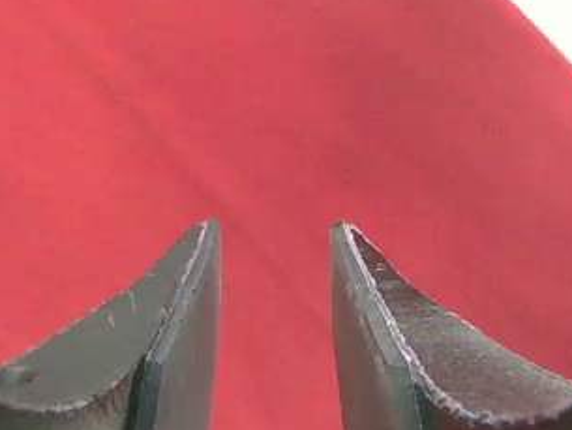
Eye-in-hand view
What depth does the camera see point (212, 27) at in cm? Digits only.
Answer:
22.4
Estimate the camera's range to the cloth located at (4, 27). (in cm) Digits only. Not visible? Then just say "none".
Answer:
23.5
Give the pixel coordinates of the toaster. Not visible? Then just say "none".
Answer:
none
